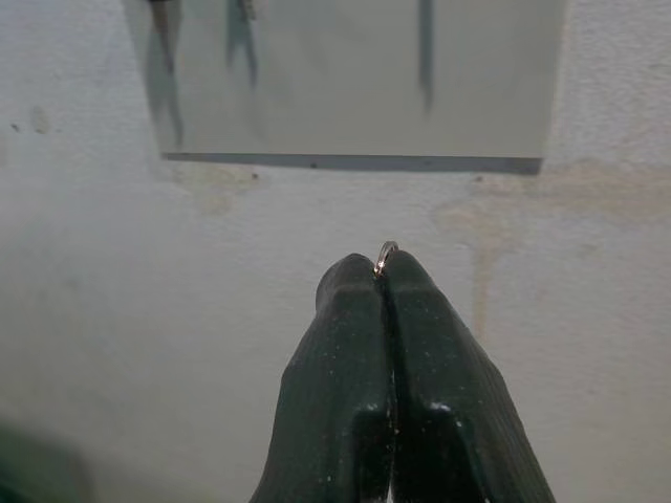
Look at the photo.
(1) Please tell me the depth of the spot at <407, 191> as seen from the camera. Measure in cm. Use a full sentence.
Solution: In this image, the depth of the spot at <407, 191> is roughly 29.1 centimetres.
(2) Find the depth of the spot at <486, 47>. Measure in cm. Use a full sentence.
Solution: Seen from the camera, the spot at <486, 47> lies at a depth of 23.3 centimetres.
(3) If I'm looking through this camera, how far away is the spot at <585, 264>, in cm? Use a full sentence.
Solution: From where the picture was taken, the spot at <585, 264> is about 26.6 centimetres away.
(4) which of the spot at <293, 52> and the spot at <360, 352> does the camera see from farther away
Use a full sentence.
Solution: Between the spot at <293, 52> and the spot at <360, 352>, the more distant from the lens is the spot at <293, 52>.
